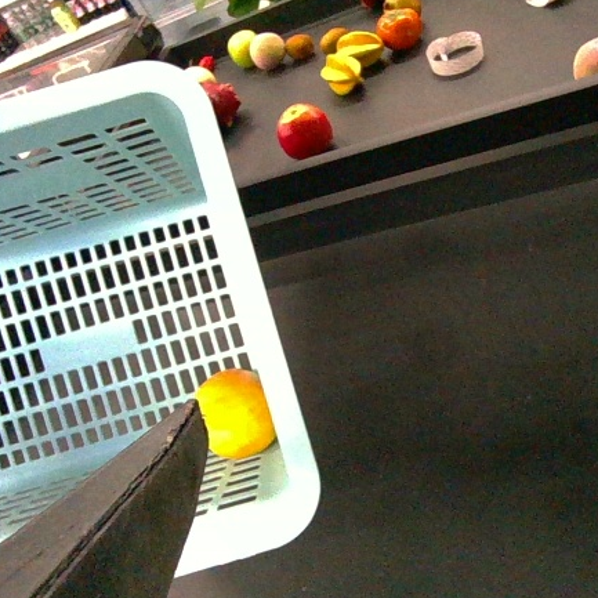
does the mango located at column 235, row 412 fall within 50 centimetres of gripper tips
yes
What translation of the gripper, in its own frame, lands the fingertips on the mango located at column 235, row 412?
left by 10.9 centimetres; down by 21.1 centimetres; forward by 22.9 centimetres
